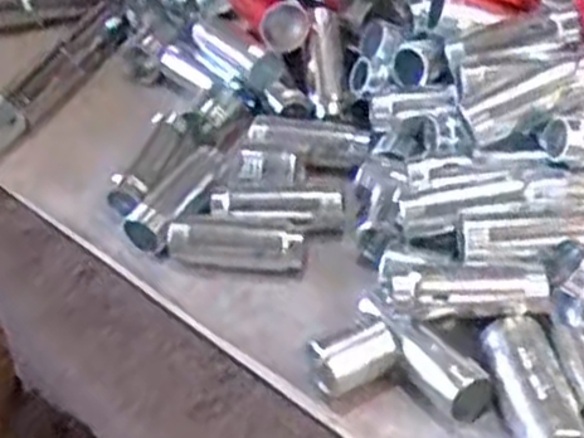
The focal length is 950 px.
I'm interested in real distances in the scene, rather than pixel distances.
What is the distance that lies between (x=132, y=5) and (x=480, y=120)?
0.969 feet

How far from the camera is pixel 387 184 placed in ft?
1.605

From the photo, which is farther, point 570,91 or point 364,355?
point 570,91

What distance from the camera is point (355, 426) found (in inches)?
16.24

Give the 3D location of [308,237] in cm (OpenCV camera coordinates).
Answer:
(0.9, 0.9, 48.4)

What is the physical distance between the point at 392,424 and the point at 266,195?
0.491ft

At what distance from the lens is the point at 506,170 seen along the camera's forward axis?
457 millimetres

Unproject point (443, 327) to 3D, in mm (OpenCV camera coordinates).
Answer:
(72, 52, 449)

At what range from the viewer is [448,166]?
0.467 metres

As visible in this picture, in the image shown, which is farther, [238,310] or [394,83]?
[394,83]

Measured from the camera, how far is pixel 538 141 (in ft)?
1.511

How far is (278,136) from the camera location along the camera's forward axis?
545 mm

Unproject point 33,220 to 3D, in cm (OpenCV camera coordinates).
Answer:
(-13.4, 0.1, 49.7)

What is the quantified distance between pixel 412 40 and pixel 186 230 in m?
0.165

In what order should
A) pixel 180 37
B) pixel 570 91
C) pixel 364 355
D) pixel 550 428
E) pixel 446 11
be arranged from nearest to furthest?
pixel 550 428 → pixel 364 355 → pixel 570 91 → pixel 446 11 → pixel 180 37

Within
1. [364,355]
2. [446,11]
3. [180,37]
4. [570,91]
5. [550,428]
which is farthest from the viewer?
[180,37]

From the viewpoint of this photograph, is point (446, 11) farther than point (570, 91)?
Yes

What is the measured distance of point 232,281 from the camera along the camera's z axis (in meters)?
0.477

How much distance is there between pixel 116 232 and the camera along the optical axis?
0.503 m

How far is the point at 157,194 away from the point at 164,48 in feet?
0.478

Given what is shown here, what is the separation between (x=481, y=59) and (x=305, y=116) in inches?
4.76

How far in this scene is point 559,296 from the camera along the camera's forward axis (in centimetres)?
42.6

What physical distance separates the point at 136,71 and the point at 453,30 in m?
0.220
